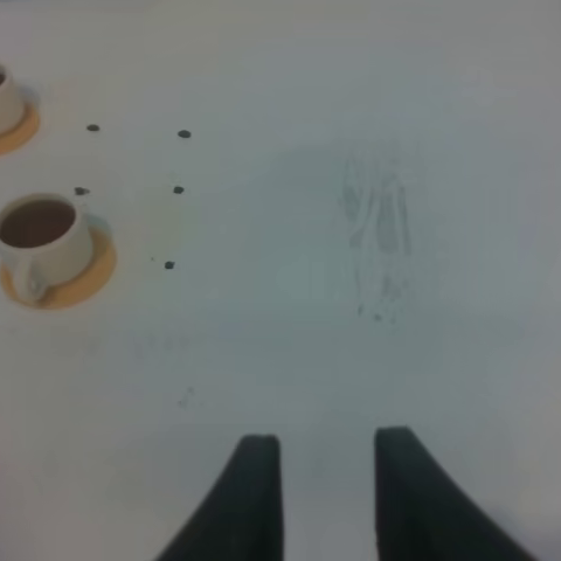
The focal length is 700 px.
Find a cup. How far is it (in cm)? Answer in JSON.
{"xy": [42, 236], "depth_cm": 45.0}
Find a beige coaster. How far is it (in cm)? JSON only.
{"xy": [61, 297], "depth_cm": 44.6}
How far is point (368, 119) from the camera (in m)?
0.559
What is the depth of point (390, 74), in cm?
59.6
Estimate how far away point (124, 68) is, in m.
0.613
